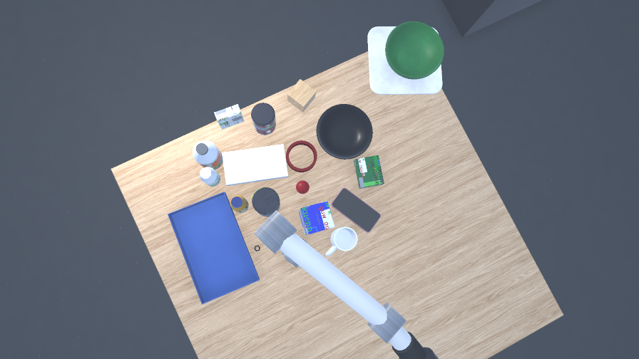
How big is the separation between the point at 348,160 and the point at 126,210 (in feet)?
3.666

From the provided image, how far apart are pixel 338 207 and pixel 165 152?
534 millimetres

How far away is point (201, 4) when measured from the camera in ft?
6.968

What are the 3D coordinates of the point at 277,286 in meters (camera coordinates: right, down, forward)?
(-0.123, 0.310, 1.318)

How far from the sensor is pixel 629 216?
2142 millimetres

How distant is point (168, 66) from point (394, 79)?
1183 millimetres

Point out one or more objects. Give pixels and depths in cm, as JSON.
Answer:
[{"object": "mug", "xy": [342, 240], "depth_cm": 134.5}, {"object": "box", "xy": [254, 164], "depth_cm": 133.3}, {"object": "bowl", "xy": [344, 131], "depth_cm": 138.8}, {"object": "can", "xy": [263, 118], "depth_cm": 125.5}]

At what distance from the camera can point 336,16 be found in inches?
85.24

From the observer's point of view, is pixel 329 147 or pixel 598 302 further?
pixel 598 302

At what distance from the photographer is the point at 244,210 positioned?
130.9 centimetres

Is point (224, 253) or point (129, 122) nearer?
point (224, 253)

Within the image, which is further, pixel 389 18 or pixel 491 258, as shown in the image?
pixel 389 18

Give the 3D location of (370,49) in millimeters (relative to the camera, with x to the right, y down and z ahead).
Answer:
(151, -386, 1353)

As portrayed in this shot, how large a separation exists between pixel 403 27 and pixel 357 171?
0.435 meters

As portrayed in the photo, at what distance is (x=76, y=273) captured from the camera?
1.931m

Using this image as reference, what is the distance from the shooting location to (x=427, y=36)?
1.330 meters

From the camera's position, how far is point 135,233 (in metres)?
1.970

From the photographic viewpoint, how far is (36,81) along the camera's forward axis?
2.023 metres
